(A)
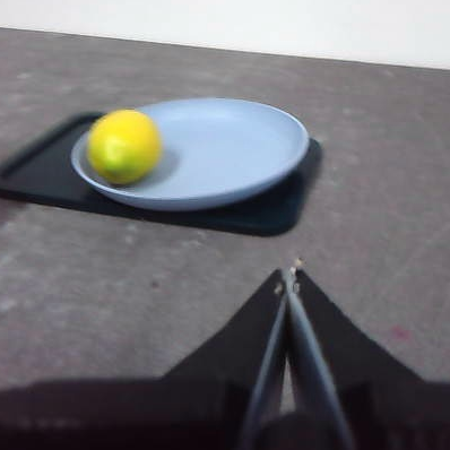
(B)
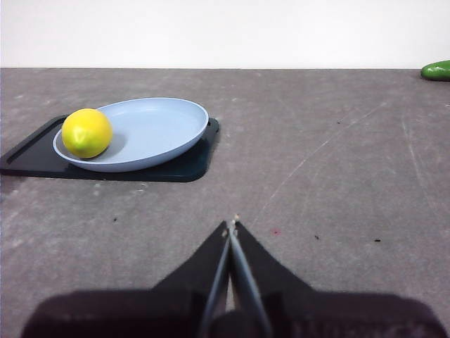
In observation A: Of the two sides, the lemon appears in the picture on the left.
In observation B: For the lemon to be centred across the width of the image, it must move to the right.
